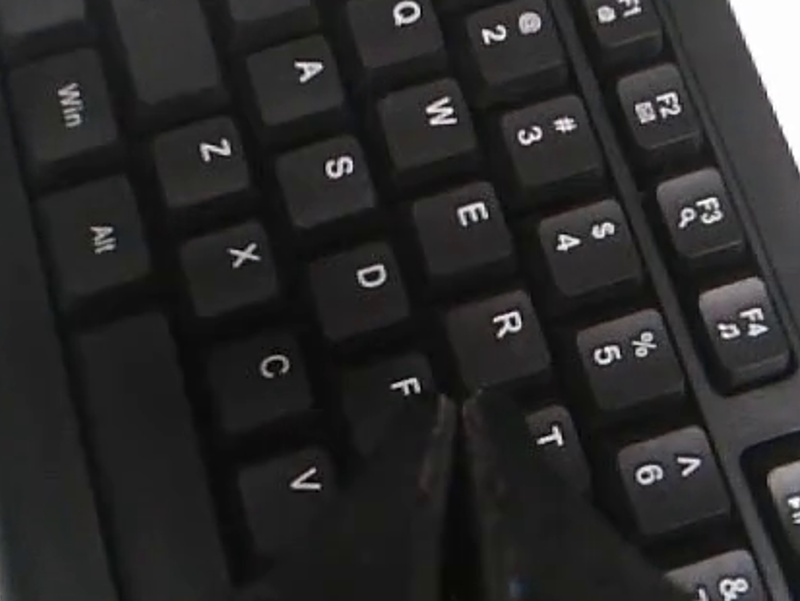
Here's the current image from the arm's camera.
Q: Tell me how the hand must move, in its own frame, to be at the keyboard at [324, 128].
A: Expressed in the hand's own frame, the displacement to the keyboard at [324, 128] is 2.2 centimetres to the left, 3.6 centimetres up and 5.9 centimetres forward.
